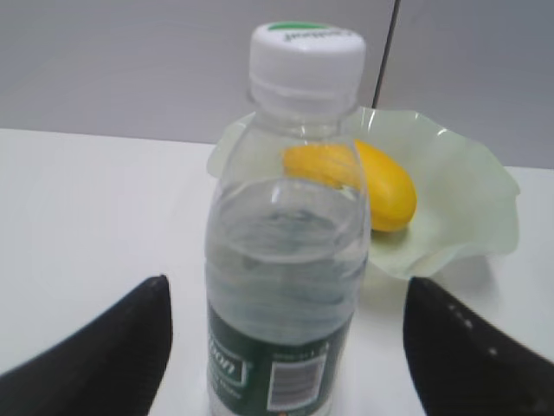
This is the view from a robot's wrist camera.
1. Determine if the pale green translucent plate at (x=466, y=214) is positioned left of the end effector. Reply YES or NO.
NO
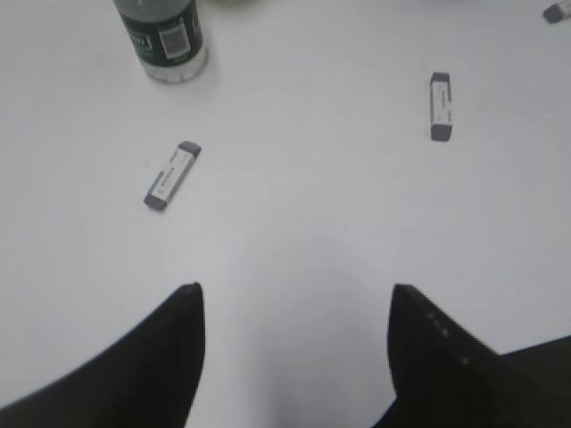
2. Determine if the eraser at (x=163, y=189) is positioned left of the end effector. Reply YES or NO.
YES
